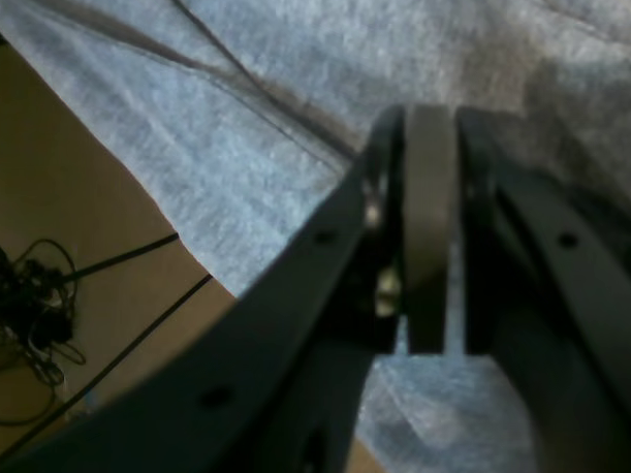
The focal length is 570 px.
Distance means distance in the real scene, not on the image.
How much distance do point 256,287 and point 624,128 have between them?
96 mm

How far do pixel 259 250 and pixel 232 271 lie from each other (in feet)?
0.064

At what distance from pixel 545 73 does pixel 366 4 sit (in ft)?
0.189

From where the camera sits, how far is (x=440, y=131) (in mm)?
99

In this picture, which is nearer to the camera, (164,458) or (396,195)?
(164,458)

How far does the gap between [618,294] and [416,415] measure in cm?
14.0

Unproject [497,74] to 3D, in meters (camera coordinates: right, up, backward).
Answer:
(0.047, 0.042, -0.139)

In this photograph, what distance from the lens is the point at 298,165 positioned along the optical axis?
193 mm

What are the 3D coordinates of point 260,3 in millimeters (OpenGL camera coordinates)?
(-17, 74, -183)

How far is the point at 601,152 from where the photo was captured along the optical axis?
127 mm

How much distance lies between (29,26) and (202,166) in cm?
11.1

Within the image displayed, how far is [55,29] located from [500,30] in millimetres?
197

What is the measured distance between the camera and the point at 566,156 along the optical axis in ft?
0.435

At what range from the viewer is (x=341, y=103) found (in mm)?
175

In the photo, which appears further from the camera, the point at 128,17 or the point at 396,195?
the point at 128,17

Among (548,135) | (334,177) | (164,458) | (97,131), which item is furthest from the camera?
(97,131)

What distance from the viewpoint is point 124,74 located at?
0.778 feet

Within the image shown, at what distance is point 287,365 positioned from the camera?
0.215ft

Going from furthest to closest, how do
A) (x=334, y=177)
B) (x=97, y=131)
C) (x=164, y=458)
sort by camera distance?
(x=97, y=131), (x=334, y=177), (x=164, y=458)

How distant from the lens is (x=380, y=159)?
99 mm

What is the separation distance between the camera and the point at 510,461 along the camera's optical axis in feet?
0.583

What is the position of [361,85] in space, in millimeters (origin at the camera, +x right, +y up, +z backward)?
(14, 45, -168)

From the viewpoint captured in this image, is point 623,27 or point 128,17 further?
point 128,17
